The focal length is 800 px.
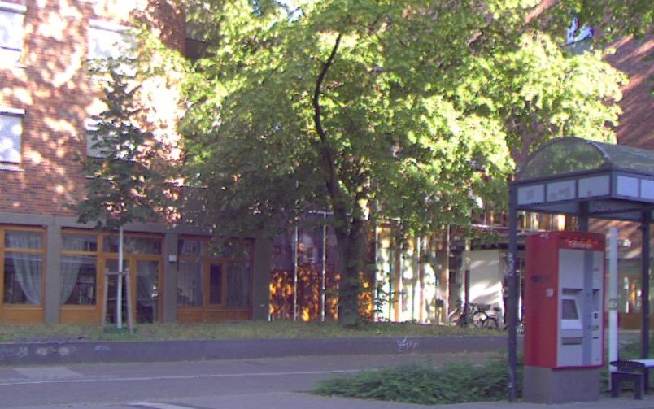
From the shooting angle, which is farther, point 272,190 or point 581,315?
point 272,190

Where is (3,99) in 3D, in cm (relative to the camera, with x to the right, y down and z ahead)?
(-960, -301, 2315)

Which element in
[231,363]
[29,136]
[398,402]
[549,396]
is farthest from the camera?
[29,136]

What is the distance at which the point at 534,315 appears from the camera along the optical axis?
9.84 m

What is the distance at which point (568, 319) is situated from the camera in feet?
32.6

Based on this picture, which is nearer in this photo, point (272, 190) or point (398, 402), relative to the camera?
point (398, 402)

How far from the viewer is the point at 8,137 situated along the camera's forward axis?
2331 cm

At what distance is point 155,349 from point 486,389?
7419 millimetres

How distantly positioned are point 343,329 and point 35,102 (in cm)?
1209

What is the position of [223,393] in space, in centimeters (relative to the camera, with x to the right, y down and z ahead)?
(-130, 224, 970)

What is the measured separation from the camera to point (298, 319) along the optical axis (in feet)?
70.5

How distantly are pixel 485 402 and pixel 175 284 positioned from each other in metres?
19.4

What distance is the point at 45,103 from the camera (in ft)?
78.5

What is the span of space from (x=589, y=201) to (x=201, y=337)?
8.22m

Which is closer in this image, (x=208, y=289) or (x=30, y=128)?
(x=30, y=128)

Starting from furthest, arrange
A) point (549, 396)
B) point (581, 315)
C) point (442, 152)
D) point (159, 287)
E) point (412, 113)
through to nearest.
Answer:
1. point (159, 287)
2. point (442, 152)
3. point (412, 113)
4. point (581, 315)
5. point (549, 396)

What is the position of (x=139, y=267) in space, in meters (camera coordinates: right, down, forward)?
(-6.19, 2.00, 25.78)

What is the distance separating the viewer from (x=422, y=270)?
3831cm

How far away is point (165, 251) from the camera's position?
25.9 meters

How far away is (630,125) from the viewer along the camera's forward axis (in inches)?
1497

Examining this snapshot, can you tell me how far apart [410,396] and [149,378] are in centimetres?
435

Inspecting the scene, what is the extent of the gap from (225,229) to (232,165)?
1991 mm

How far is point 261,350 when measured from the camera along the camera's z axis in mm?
16259
